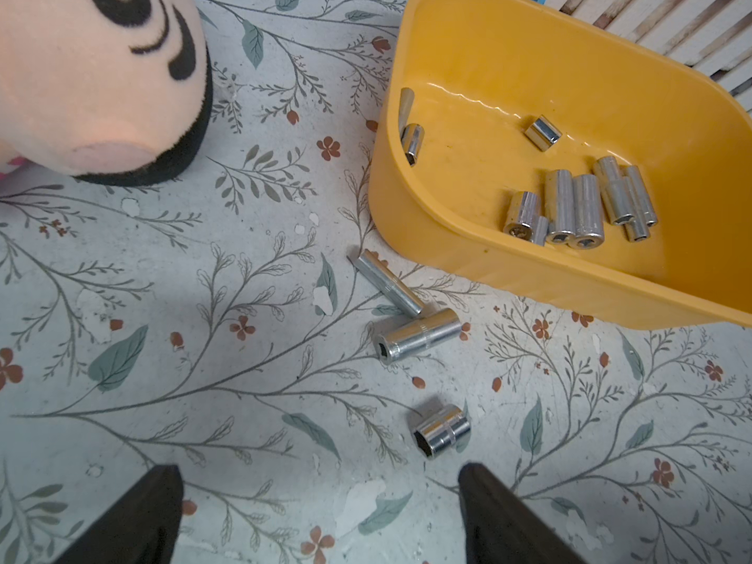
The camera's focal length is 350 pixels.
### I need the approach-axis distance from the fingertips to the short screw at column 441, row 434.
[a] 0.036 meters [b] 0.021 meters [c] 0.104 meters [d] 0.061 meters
[d] 0.061 meters

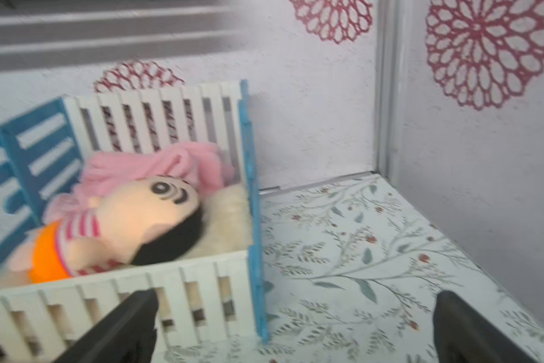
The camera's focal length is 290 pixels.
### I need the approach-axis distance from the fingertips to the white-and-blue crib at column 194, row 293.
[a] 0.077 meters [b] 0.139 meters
[b] 0.139 meters

